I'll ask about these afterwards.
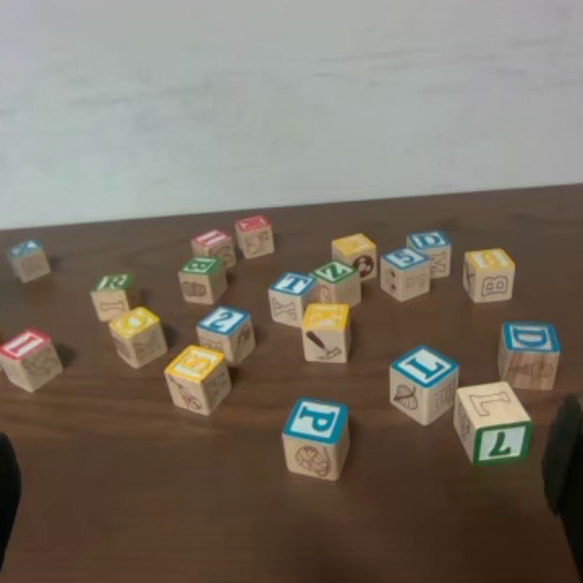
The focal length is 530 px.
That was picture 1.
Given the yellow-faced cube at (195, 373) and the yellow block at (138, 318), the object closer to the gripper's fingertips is the yellow-faced cube.
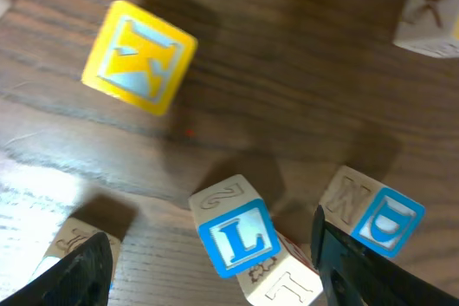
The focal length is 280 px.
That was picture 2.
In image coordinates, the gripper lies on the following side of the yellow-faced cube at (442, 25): left.
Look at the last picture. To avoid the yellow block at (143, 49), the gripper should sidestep right.
